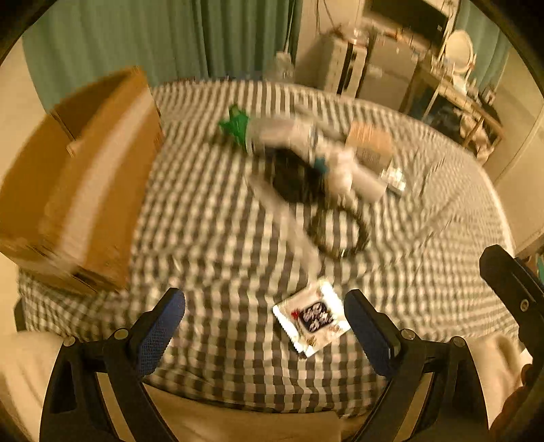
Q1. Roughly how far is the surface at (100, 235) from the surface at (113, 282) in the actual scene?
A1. Approximately 5.5 centimetres

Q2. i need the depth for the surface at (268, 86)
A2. Approximately 36.0 centimetres

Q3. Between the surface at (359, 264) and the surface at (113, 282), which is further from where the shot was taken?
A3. The surface at (359, 264)

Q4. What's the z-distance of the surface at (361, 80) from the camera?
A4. Approximately 111.8 centimetres

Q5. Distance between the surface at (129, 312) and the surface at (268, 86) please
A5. Approximately 45.6 centimetres

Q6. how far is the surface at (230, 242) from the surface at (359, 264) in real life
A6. Approximately 14.8 centimetres

